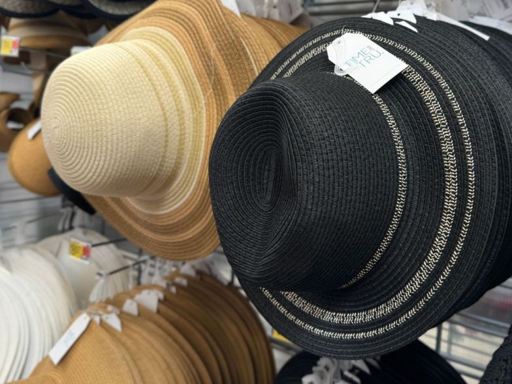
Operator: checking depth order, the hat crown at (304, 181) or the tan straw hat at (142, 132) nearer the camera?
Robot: The hat crown.
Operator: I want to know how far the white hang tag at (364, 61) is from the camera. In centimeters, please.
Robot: Roughly 84.4 cm.
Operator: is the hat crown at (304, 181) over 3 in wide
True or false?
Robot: True.
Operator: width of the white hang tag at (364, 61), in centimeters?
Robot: Roughly 4.2 cm.
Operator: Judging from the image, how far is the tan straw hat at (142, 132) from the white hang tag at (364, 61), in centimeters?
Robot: Roughly 30.7 cm.
